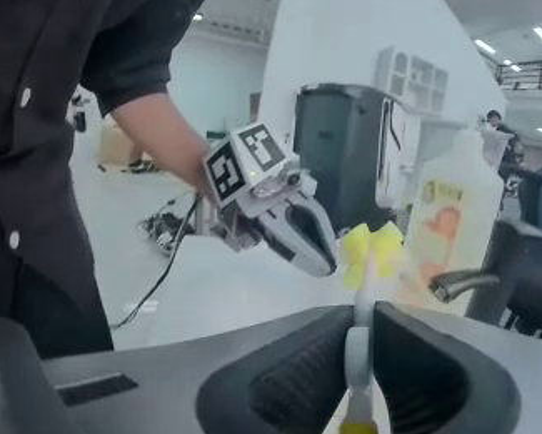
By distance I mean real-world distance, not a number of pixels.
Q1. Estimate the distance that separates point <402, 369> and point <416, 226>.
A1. Roughly 0.24 m

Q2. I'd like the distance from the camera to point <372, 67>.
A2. Roughly 2.35 m

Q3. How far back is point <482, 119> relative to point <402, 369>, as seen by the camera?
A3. Roughly 2.66 m

